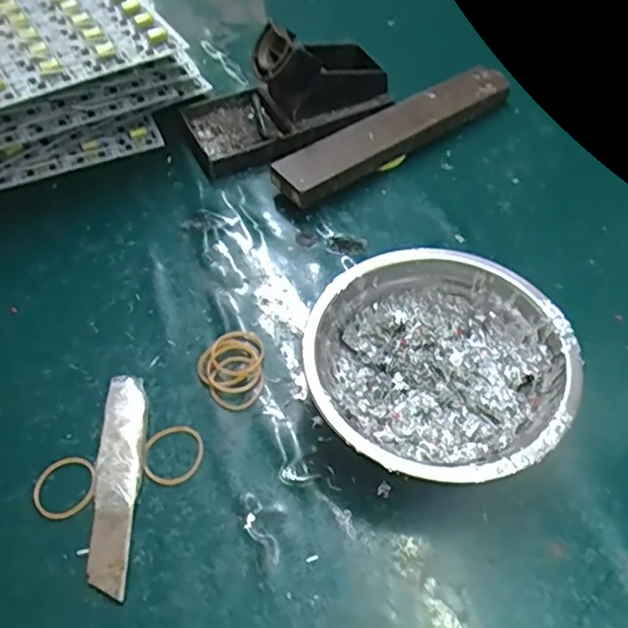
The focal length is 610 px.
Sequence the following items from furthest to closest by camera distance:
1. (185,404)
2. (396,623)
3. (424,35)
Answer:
(424,35) → (185,404) → (396,623)

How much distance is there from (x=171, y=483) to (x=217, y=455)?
0.025 metres

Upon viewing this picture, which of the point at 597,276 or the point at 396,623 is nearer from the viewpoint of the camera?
the point at 396,623

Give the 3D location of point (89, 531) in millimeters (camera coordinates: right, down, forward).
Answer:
(-103, 100, 280)

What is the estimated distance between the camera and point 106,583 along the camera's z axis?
26.4 cm

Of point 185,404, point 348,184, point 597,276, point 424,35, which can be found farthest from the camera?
point 424,35

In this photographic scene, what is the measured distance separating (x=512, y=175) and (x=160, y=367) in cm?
26.5

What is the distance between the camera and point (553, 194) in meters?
0.405

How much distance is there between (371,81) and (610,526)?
0.322 m

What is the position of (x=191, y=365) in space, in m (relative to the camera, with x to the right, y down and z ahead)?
(-0.068, 0.028, 0.335)

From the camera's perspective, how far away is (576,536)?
10.72 inches

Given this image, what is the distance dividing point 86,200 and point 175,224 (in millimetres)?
69

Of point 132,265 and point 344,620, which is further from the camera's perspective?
point 132,265

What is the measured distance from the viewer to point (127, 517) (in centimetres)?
27.9

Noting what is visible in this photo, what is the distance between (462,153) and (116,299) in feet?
0.835

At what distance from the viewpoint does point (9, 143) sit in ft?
1.299

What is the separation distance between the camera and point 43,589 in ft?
0.874

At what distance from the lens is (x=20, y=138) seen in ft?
1.307

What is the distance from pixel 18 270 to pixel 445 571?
0.304m

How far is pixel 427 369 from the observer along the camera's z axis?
1.051 feet

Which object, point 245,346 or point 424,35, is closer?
point 245,346

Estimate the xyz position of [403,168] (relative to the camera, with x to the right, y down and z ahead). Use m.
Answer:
(0.062, -0.101, 0.421)

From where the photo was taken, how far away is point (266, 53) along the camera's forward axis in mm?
407
